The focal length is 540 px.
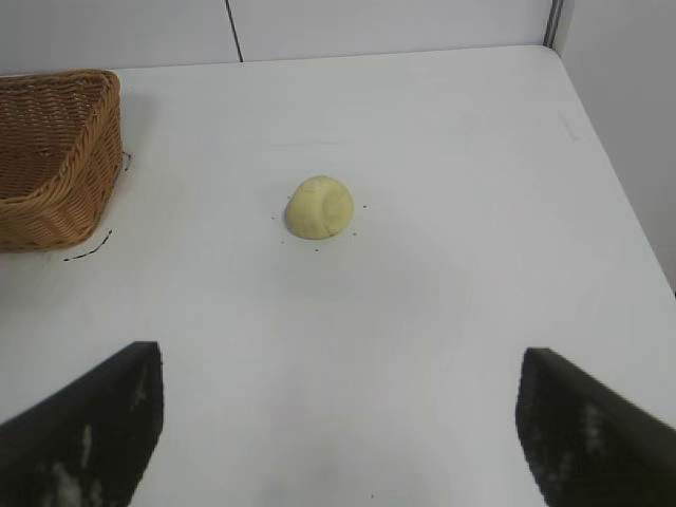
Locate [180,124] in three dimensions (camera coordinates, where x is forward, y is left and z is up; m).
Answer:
(0.640, 0.190, 0.138)

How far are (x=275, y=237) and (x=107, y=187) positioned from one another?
0.594 ft

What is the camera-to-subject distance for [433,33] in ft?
2.300

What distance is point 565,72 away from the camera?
0.670m

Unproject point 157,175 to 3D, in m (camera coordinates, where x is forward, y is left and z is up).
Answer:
(0.576, 0.194, 0.070)

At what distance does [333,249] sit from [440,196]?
124mm

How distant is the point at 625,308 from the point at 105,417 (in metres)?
0.430

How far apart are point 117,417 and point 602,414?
0.275 feet

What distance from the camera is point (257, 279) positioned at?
1.544 ft

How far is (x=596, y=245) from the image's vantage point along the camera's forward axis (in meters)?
0.478

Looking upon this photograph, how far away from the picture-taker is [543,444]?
0.110m

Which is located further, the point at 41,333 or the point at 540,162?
the point at 540,162

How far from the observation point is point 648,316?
42.6 cm

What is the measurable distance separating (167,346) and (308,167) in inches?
9.38

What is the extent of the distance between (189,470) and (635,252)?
396 mm

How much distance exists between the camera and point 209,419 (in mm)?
384

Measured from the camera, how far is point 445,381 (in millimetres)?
395

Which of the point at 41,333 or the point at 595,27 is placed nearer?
the point at 41,333

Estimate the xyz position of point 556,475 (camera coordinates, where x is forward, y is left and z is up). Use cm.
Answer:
(10.4, -4.1, -4.5)

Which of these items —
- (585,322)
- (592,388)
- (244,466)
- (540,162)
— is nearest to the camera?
(592,388)

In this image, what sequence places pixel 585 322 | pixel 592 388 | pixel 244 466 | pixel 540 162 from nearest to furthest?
pixel 592 388, pixel 244 466, pixel 585 322, pixel 540 162

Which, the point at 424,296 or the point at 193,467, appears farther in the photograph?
the point at 424,296

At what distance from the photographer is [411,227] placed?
0.503 metres
